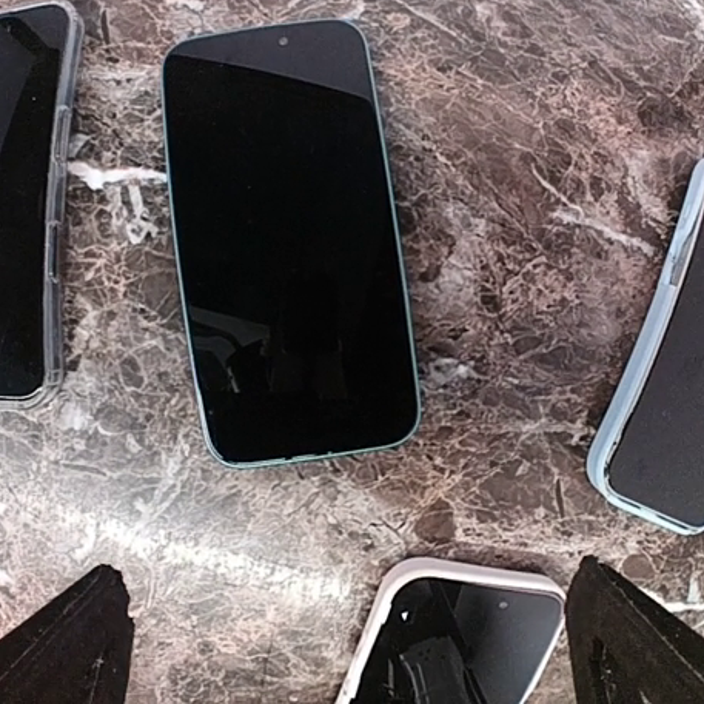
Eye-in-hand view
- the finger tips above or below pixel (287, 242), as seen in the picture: below
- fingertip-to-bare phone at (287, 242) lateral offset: 0.8 inches left
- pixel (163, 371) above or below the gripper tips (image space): above
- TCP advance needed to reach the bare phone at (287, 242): 3.9 inches
